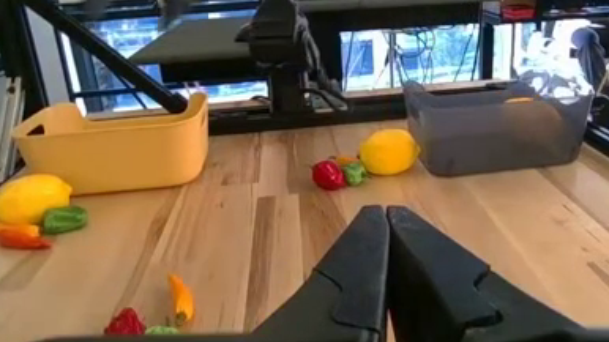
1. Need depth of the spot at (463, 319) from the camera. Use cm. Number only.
6.2
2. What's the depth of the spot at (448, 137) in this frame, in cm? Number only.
54.2
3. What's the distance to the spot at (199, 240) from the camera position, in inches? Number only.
19.1
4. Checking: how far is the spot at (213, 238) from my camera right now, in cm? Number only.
48.6
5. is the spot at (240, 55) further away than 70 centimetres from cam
Yep
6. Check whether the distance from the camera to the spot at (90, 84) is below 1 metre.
Nope
